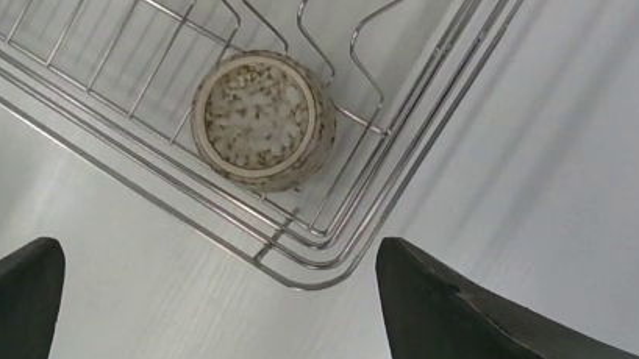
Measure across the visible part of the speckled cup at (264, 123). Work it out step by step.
Actual span: about 6.7 cm
Edges: (264, 52), (264, 191)
Span in pixels = 191 - 52 = 139 px
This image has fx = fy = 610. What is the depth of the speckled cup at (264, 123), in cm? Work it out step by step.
Distance from the camera = focal length * actual span / span in pixels = 610 * 6.7 / 139 = 29.4 cm
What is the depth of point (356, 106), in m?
0.349
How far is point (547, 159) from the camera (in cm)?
33.0
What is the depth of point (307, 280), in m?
0.349
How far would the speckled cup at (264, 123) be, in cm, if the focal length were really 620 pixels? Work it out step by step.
Distance from the camera = focal length * actual span / span in pixels = 620 * 6.7 / 139 = 29.9 cm
